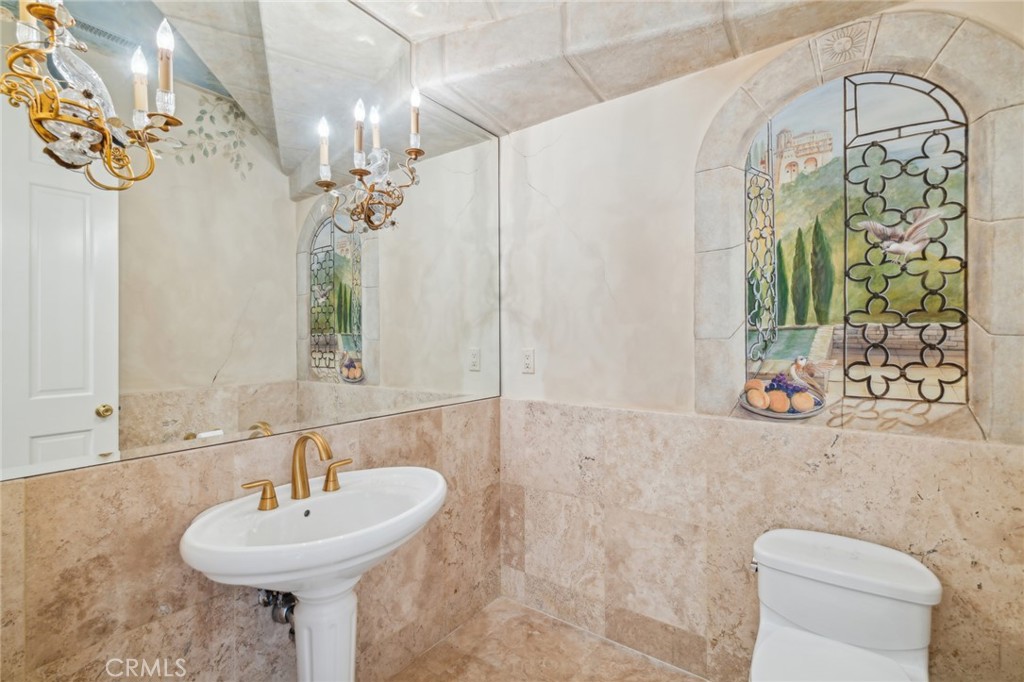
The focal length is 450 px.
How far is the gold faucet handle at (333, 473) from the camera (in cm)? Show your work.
Opposite edges: (342, 458), (326, 492)
Actual size ≈ 11.7 cm
Size in pixels = √((342 - 326)² + (492 - 458)²) = 38 px
Distance from the camera = focal length · actual size / size in pixels = 450 · 11.7 / 38 = 138.6 cm
